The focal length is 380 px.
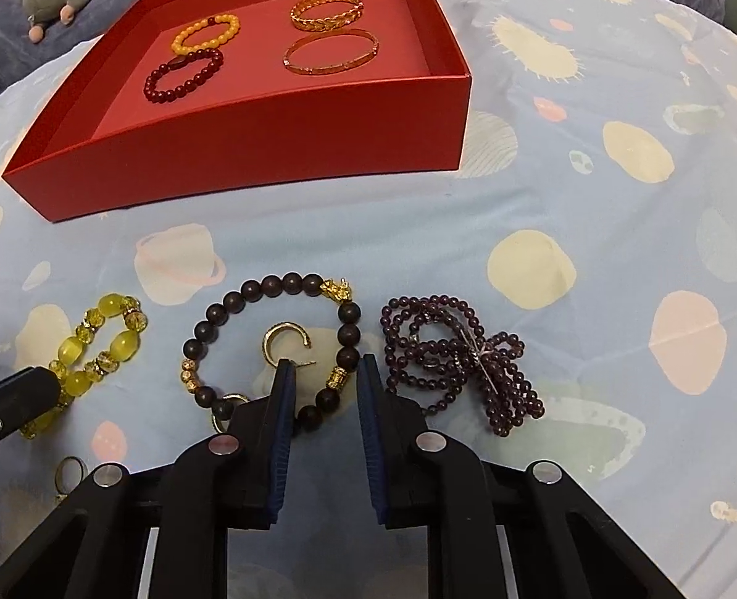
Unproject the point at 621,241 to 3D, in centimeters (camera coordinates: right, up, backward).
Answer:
(10.8, 2.2, -13.5)

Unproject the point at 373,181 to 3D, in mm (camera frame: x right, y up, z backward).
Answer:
(3, 49, -155)

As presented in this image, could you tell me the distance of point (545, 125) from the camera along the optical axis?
0.522 ft

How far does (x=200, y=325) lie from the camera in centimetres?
13.4

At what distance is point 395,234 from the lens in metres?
0.145

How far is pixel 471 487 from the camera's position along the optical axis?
0.222 feet

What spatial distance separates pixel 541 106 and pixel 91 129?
0.948 ft

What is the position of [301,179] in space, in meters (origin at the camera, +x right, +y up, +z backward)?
(-0.028, 0.052, -0.158)

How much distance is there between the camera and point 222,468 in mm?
68

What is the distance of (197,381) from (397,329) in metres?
0.075

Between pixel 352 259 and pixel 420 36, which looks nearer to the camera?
pixel 352 259

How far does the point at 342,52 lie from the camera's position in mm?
202

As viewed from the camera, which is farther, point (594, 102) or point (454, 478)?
point (594, 102)

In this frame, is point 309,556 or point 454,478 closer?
point 454,478

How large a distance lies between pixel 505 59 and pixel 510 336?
155mm

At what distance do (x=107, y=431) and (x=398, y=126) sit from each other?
16.7 cm

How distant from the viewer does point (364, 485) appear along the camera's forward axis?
112 mm

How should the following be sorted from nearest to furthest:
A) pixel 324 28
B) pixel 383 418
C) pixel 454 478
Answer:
1. pixel 454 478
2. pixel 383 418
3. pixel 324 28

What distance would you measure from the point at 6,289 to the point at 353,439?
227mm

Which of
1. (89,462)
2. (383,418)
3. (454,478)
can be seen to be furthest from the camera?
(89,462)

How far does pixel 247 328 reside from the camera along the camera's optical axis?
0.447 feet

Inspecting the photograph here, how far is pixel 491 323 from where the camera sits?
0.422 feet

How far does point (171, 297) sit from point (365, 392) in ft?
0.303
